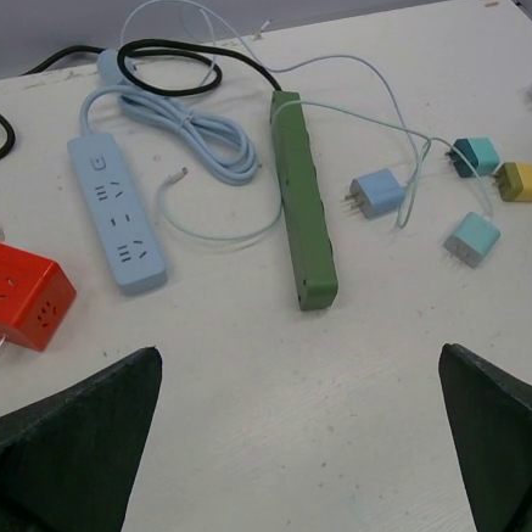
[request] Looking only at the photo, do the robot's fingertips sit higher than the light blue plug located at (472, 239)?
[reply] No.
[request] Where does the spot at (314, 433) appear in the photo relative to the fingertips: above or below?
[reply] Below.
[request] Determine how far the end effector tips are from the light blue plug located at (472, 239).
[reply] About 37.8 cm.
